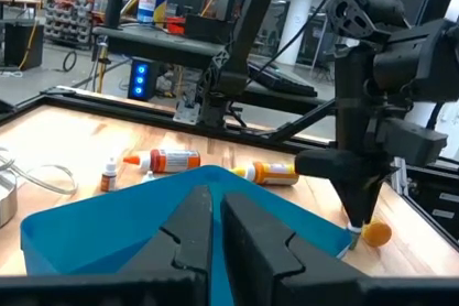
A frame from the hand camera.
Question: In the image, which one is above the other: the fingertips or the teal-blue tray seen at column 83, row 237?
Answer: the fingertips

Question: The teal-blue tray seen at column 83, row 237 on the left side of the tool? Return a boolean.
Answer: true

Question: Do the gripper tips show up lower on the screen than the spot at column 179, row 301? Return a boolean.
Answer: false

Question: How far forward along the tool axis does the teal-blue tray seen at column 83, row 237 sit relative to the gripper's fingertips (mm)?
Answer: 187 mm

